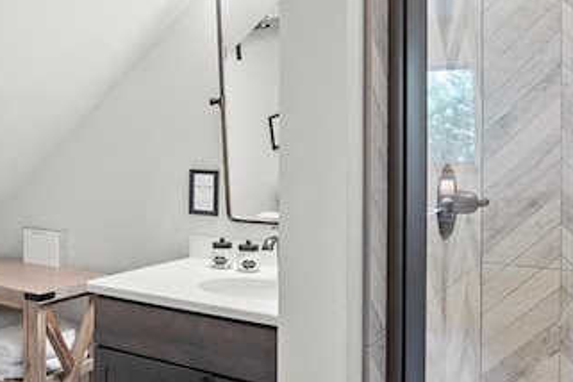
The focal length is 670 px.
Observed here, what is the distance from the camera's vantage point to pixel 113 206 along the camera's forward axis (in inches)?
106

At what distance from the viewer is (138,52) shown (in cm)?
254

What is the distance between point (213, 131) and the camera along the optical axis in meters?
2.42

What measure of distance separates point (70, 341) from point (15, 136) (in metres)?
0.85

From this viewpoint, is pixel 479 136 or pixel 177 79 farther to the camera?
pixel 177 79

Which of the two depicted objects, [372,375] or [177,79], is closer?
[372,375]

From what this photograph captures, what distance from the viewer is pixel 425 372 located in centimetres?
117

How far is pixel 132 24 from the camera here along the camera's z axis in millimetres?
2371

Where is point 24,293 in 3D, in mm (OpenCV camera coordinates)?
(-946, 370, 2346)

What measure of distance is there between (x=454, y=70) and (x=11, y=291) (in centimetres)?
181

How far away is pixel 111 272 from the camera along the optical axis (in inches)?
107

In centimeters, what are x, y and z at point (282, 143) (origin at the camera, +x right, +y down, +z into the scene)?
(-1, -8, 114)

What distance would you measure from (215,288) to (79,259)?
102 cm

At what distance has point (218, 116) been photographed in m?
2.41

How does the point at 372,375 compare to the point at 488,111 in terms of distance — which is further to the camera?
the point at 488,111

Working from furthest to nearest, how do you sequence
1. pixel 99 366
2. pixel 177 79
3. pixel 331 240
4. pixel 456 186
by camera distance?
pixel 177 79 → pixel 99 366 → pixel 456 186 → pixel 331 240

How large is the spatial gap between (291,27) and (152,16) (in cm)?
141

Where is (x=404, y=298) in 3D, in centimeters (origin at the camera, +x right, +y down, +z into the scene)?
(19, 18, 113)

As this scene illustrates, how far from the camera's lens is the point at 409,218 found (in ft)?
3.68

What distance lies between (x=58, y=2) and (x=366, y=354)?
1.58 meters

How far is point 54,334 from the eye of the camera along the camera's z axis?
2445 mm

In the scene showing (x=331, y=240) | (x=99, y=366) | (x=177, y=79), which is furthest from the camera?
(x=177, y=79)

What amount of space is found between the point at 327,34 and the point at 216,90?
138cm
